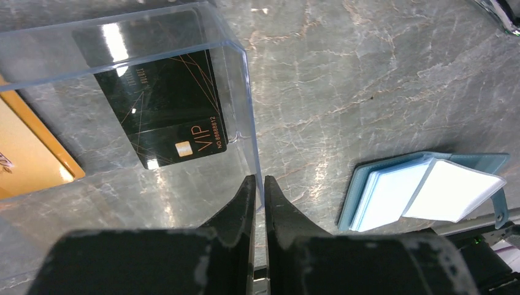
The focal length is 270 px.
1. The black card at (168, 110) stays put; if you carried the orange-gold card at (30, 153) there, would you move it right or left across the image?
right
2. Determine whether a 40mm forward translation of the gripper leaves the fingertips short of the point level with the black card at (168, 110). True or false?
False.
